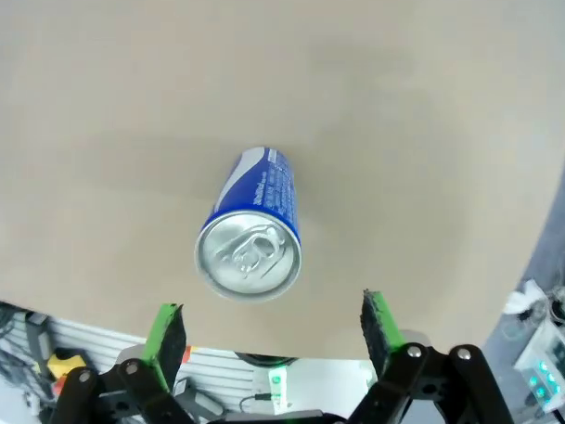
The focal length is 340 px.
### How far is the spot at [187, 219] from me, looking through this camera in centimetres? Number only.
30

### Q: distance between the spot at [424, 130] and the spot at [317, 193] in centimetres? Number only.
11

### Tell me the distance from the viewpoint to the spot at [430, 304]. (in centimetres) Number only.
34

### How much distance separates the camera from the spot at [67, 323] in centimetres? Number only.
53

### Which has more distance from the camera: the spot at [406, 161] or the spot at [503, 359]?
spot at [503, 359]

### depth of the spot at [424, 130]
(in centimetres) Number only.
27

